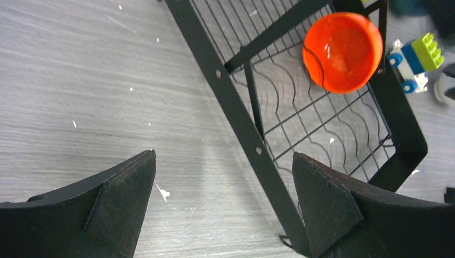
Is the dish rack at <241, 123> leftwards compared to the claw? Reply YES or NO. NO
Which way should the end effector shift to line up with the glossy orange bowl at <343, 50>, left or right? Confirmed: right.
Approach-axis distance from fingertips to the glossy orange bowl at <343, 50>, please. The glossy orange bowl at <343, 50> is 9.1 inches ahead.
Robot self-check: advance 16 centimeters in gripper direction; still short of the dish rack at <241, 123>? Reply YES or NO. NO
